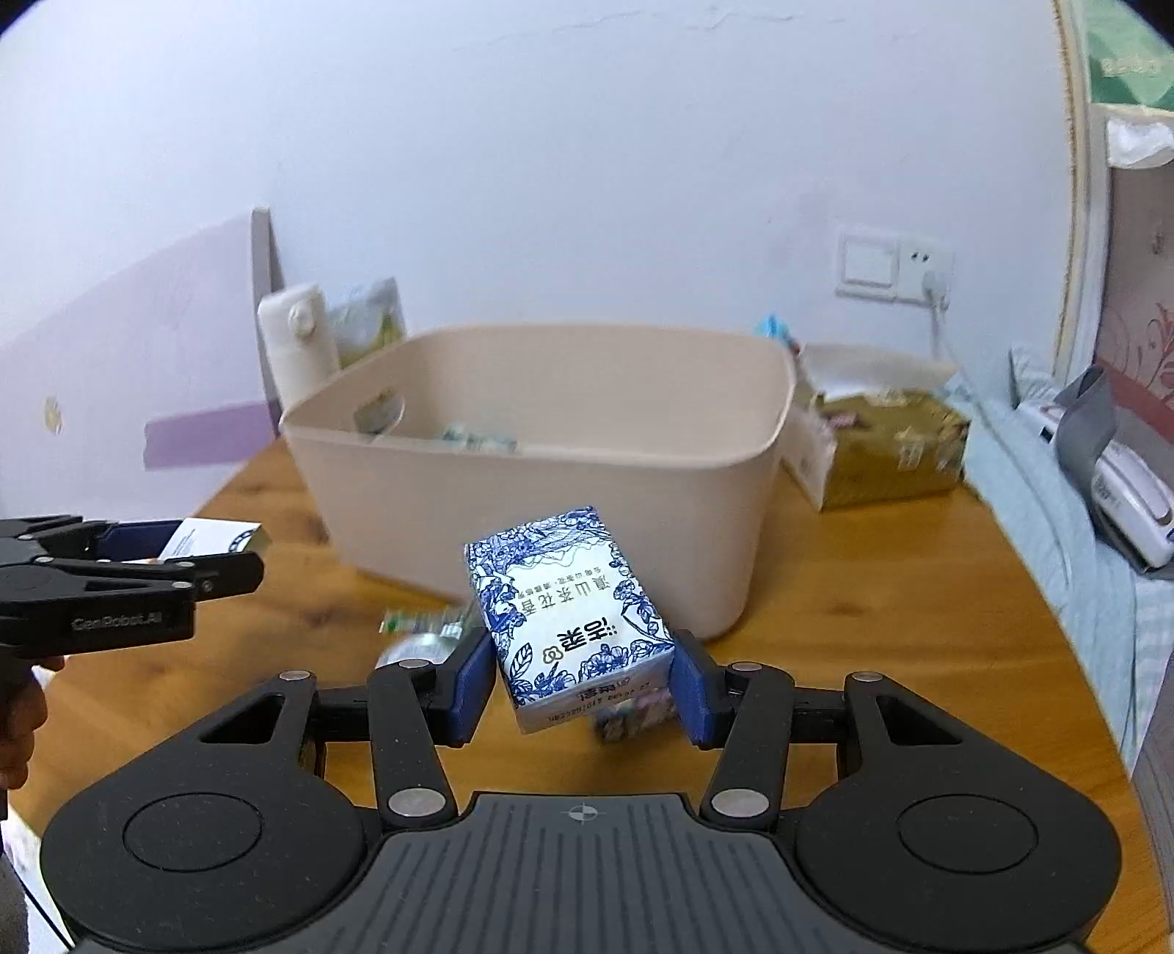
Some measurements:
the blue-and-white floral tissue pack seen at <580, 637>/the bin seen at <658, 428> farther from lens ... The bin
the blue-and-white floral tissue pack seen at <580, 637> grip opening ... 38 mm
